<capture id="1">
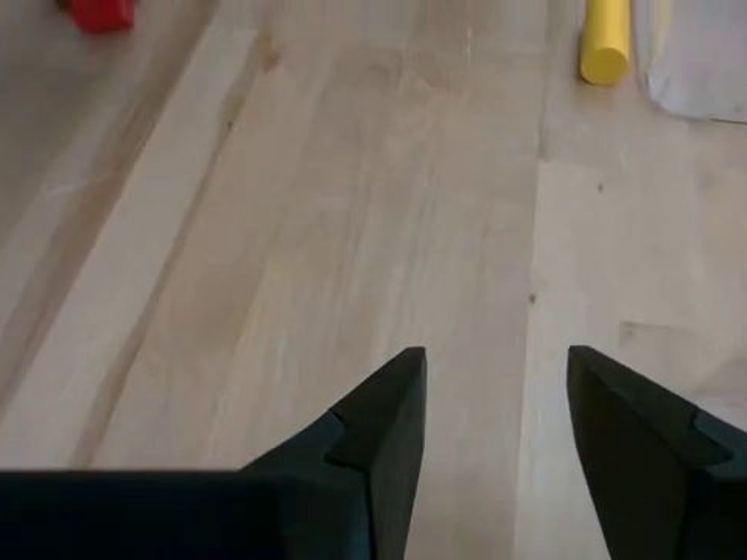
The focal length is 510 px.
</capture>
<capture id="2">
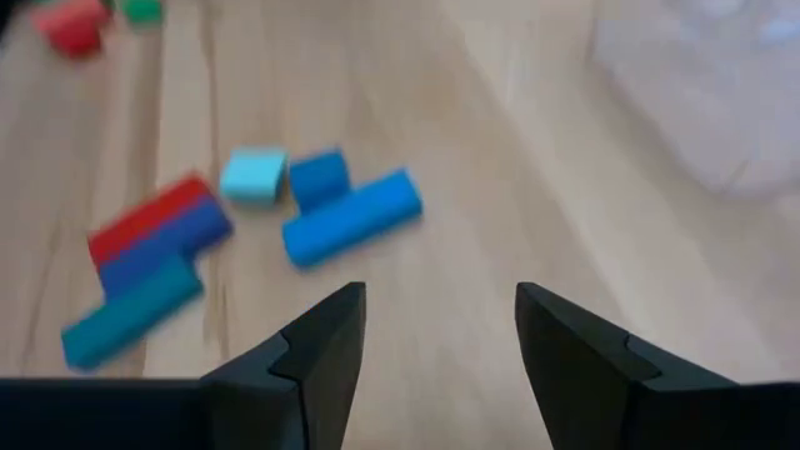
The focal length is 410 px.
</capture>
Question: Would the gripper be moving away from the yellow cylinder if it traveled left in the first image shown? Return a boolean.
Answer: true

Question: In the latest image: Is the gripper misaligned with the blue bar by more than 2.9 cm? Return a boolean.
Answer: true

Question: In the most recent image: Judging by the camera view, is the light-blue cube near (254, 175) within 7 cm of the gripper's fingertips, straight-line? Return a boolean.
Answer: false

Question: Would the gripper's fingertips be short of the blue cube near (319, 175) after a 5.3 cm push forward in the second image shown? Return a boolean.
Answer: true

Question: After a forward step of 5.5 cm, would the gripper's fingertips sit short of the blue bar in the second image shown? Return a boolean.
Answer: true

